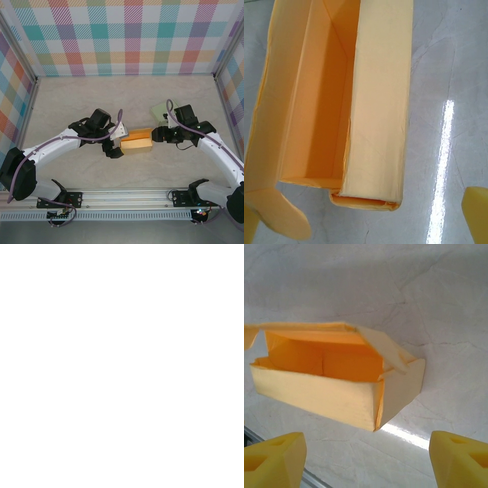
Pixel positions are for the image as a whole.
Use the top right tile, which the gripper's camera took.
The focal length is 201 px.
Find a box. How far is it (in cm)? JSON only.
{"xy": [378, 102], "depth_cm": 11.2}
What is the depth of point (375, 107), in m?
0.111
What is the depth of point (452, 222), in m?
0.200
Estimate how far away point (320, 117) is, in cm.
16.8
